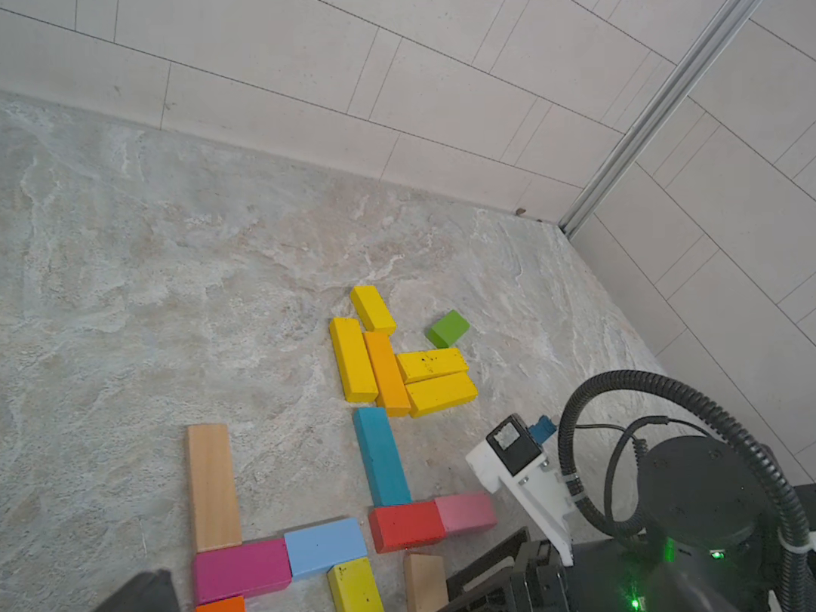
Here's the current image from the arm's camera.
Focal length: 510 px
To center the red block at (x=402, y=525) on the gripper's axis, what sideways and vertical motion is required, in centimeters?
Aligning the claw with the red block at (x=402, y=525) in the tool frame takes 1.0 cm to the left and 24.4 cm down.
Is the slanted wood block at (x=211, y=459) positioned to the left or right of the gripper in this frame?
I'd say left.
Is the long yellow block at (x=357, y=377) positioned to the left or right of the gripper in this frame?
I'd say left.
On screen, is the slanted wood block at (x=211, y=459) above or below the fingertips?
The slanted wood block at (x=211, y=459) appears above the fingertips in the 2D image.
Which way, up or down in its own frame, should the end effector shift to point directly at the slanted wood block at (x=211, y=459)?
It's down.
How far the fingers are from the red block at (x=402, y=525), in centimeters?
Around 33.1 cm to the red block at (x=402, y=525).
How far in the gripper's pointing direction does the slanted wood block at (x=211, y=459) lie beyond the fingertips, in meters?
Approx. 0.216 m.
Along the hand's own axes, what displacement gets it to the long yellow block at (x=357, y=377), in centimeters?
Shift 5.5 cm to the left, 19.1 cm down and 33.6 cm forward.
